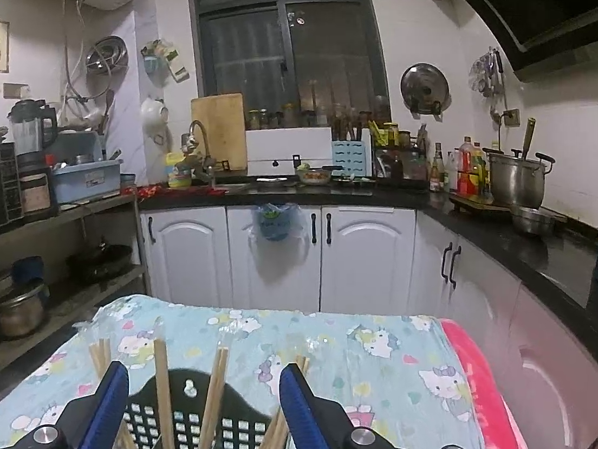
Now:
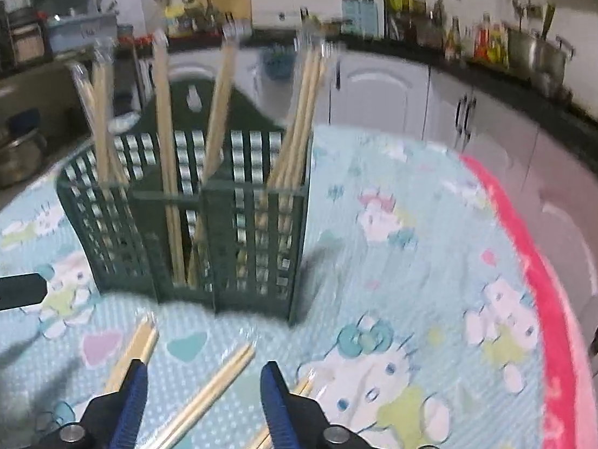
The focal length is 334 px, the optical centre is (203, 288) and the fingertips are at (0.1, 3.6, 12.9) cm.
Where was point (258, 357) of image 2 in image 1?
out of view
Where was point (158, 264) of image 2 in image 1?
out of view
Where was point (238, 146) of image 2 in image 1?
[228, 427]
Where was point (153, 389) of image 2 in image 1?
out of view
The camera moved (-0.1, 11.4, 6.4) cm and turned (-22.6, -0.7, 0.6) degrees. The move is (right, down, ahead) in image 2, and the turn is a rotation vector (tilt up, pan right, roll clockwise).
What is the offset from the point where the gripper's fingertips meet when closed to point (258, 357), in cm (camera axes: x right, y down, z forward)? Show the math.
Match in image 1: out of view, so can't triangulate
Depth ≈ 22.2 cm
Right of the camera = (x - centre x) · depth / focal length = (258 - 203) · 22.2 / 334 = 3.7 cm
Down from the camera = (y - centre y) · depth / focal length = (357 - 288) · 22.2 / 334 = 4.6 cm
Offset = (right, down, depth) - fingertips = (3.7, 4.6, 22.2) - (0.1, 3.6, 12.9) = (3.6, 1.0, 9.3) cm
If I closed now, would that point be between the fingertips? no
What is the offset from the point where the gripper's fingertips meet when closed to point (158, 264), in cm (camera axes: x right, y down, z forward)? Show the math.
Match in image 1: out of view, so can't triangulate
Depth ≈ 24.9 cm
Right of the camera = (x - centre x) · depth / focal length = (158 - 203) · 24.9 / 334 = -3.4 cm
Down from the camera = (y - centre y) · depth / focal length = (264 - 288) · 24.9 / 334 = -1.8 cm
Offset = (right, down, depth) - fingertips = (-3.4, -1.8, 24.9) - (0.1, 3.6, 12.9) = (-3.5, -5.4, 12.0) cm
If I closed now, would that point be between the fingertips? no
